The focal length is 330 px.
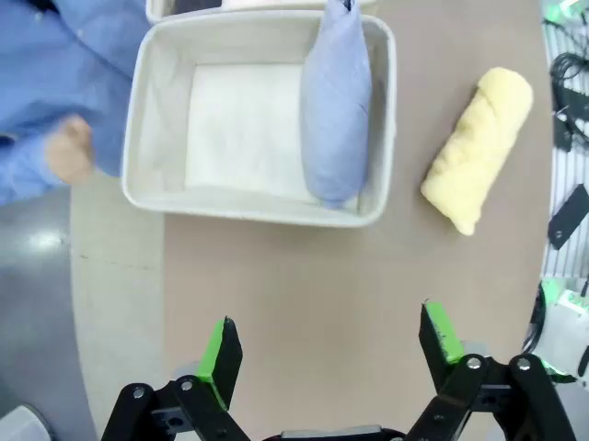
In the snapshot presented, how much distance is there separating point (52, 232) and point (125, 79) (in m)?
1.493

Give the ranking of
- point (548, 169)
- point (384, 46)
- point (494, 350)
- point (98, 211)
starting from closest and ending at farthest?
point (384, 46) → point (548, 169) → point (494, 350) → point (98, 211)

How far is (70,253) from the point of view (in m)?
1.474

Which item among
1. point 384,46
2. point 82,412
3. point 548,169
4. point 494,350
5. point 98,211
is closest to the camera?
point 384,46

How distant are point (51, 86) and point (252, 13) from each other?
300mm

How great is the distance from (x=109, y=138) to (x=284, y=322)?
0.418 m

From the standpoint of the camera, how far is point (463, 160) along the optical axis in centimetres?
35.6

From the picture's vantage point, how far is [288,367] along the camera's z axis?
47.9cm

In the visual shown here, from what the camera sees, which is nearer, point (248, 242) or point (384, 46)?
point (384, 46)

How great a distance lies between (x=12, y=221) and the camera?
1.559m

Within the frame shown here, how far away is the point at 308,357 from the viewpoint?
474mm

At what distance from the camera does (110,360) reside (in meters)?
1.504

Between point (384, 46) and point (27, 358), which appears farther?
point (27, 358)

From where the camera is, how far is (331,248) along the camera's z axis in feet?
1.496

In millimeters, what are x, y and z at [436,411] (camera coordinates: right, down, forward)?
(39, 51, 75)

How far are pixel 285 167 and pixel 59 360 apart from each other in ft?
6.777

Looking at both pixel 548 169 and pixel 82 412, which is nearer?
pixel 548 169

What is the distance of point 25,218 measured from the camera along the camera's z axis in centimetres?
154.1

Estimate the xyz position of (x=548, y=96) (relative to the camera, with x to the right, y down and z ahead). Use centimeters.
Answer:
(40.8, -20.8, 39.5)

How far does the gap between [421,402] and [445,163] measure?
37.6 cm

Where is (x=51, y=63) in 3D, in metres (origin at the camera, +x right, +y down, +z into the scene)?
(-0.338, -0.225, 0.336)

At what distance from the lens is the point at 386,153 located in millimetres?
303

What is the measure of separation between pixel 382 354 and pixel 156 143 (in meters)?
0.430
